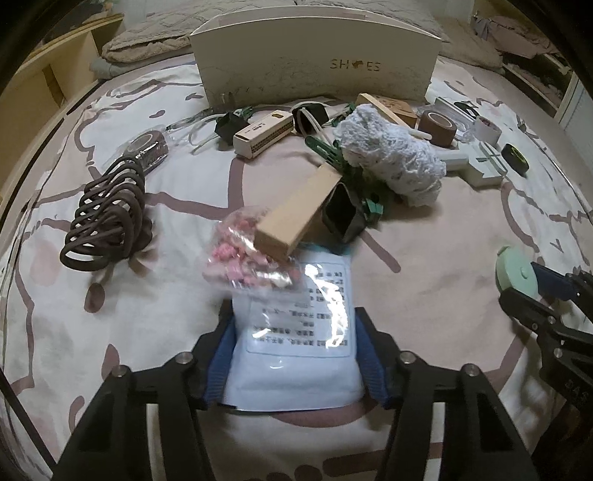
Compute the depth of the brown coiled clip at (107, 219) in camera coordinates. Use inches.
~3.7 in
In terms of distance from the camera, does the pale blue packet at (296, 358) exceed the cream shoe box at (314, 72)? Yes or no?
No
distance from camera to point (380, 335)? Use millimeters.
~79 mm
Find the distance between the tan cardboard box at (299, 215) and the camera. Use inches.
~3.9 in
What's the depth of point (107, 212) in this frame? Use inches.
~3.6 in
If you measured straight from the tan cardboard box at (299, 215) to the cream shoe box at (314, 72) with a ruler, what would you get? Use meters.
~0.185 m
